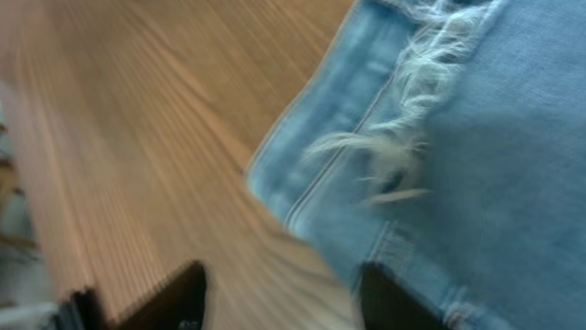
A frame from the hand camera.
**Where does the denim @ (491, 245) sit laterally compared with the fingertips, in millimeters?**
right: 82mm

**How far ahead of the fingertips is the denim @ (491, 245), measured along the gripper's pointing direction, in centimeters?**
3.1cm

